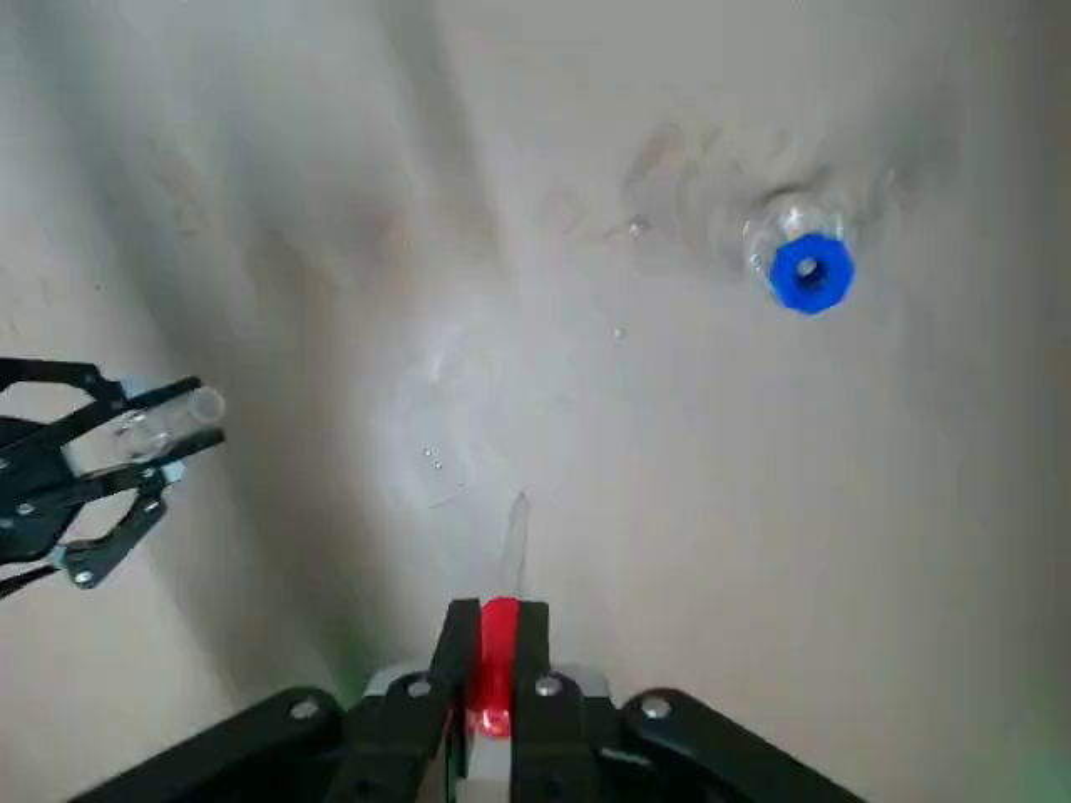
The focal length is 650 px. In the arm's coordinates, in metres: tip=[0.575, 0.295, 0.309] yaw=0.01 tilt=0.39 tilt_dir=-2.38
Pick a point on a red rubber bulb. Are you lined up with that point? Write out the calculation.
Red rubber bulb: pixel (497, 661)
Going straight down, the gripper lands at: (659, 321)
Gap right in the picture ≈ 0.005 m, ignoring height (the point only appears left of the landing spot because of the viewpoint)
Gap up in the picture ≈ 0.006 m, ignoring height (the point only appears below the landing spot because of the viewpoint)
Picture right, in the arm's axes = (cos(yaw), sin(yaw)) = (cos(0.01), sin(0.01)) = (1.000, 0.010)
Picture up, in the arm's axes = (-sin(yaw), cos(yaw)) = (-0.010, 1.000)
Move = gap right * picture right + gap up * picture up = 0.005 * (1.000, 0.010) + 0.006 * (-0.010, 1.000) = (0.005, 0.006) m
New position = tip + move = (0.575, 0.295) + (0.005, 0.006) = (0.580, 0.301) m
Distance to move = sqrt(0.005^2 + 0.006^2) = 0.008 m
Lined up (within 0.02 m)? 0.008 < 0.02, so yes
